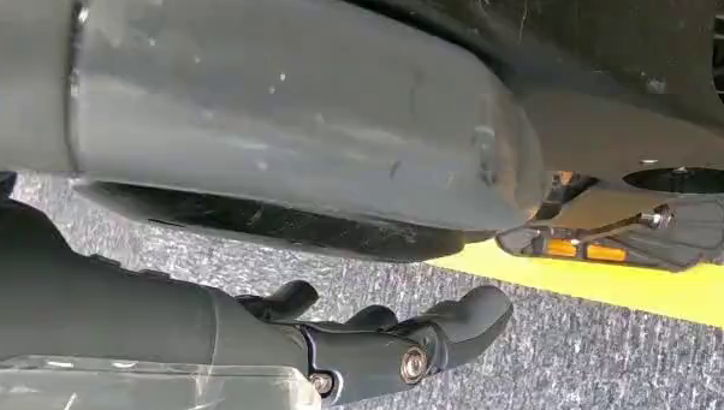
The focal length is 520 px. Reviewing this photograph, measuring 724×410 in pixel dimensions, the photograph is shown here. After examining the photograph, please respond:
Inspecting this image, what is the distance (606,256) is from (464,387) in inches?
10.38

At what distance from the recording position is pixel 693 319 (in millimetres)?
593

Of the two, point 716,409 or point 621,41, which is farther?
point 716,409

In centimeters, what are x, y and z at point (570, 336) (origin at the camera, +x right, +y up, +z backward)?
(26.9, -17.0, -66.3)

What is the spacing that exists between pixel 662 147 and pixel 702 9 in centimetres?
4.6

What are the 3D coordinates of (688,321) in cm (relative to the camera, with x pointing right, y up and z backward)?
(38.2, -13.7, -59.6)

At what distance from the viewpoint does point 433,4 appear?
0.105 meters

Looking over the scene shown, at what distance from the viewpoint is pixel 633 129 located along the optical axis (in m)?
0.161

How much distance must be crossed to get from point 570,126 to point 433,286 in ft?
2.091

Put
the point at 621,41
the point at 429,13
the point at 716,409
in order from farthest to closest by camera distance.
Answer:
the point at 716,409, the point at 621,41, the point at 429,13

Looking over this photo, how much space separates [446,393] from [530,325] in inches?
6.14

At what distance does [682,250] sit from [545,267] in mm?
164

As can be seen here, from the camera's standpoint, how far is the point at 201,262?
1.030m

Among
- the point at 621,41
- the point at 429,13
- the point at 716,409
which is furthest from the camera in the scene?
the point at 716,409

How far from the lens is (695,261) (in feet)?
1.937

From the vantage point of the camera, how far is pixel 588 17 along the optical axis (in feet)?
0.414

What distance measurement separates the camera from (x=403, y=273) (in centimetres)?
80.6

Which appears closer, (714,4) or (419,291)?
(714,4)

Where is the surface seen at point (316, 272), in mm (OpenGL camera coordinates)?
(-76, -115, -886)

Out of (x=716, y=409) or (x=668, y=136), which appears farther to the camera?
(x=716, y=409)

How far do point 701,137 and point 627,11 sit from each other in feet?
0.194

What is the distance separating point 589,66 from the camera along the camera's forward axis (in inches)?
5.04

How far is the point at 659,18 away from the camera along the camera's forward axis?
142 mm
